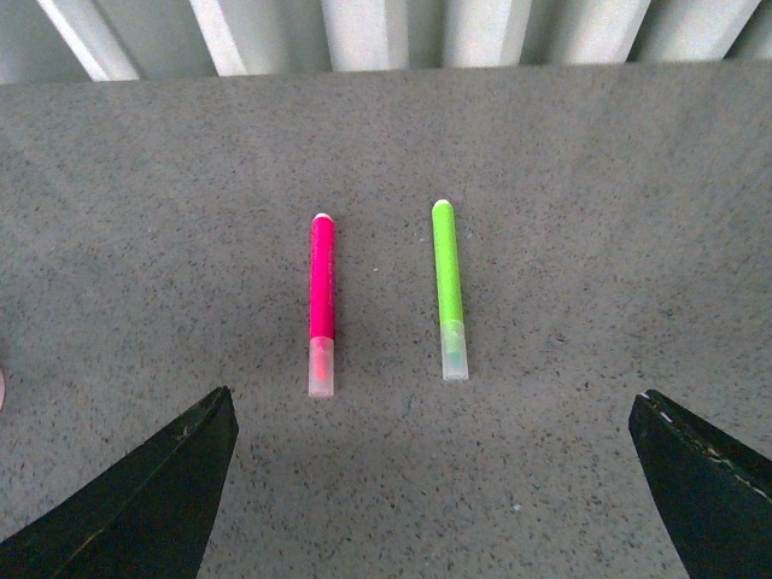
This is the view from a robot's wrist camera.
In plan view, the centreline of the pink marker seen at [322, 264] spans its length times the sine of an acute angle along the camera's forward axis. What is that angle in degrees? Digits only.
87
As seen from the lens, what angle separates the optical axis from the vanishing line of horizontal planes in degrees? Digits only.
60
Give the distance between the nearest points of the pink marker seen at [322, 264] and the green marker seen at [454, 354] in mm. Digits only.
65
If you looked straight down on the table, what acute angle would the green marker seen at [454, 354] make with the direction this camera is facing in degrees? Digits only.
5
